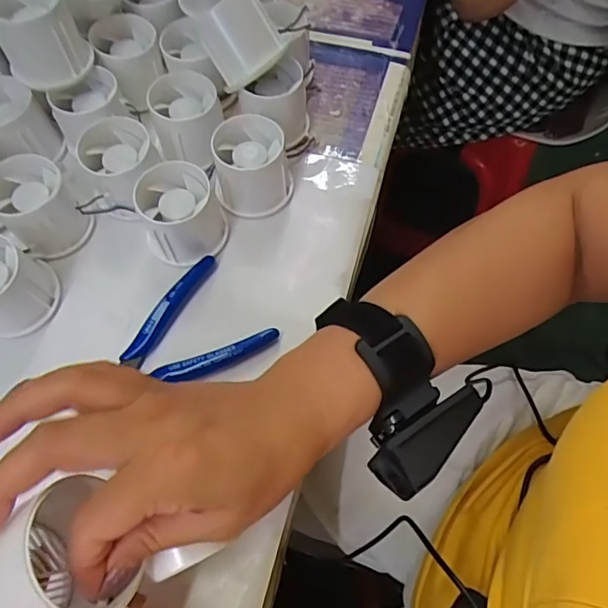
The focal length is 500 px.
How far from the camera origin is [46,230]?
1.115ft

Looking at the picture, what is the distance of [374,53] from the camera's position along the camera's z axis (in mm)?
452

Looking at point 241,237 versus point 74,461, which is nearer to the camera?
point 74,461

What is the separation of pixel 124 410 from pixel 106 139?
22.8cm

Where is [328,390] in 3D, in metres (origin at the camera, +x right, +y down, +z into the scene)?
(0.012, 0.042, 0.242)

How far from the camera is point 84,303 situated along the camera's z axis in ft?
1.15

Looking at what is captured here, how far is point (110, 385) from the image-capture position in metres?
0.22

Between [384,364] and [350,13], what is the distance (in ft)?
1.24

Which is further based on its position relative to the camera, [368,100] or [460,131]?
[460,131]

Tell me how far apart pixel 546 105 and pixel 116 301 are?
2.107 feet

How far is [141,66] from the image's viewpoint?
0.39m

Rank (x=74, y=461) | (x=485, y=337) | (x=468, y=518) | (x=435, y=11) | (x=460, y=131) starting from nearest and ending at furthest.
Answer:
1. (x=74, y=461)
2. (x=485, y=337)
3. (x=468, y=518)
4. (x=435, y=11)
5. (x=460, y=131)

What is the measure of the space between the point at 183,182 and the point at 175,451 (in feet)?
0.69

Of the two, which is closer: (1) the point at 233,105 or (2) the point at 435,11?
(1) the point at 233,105

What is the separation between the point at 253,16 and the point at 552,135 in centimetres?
56.9

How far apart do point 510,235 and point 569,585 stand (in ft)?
0.56

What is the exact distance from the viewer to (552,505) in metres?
0.21

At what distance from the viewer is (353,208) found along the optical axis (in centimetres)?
38.4

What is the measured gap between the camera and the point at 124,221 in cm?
37.4

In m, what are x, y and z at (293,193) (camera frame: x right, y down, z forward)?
(-0.008, -0.084, 0.379)

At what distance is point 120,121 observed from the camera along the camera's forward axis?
1.166 feet

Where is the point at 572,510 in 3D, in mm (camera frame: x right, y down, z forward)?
(105, 81, 196)

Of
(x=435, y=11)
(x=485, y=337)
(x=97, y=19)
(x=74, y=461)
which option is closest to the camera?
(x=74, y=461)
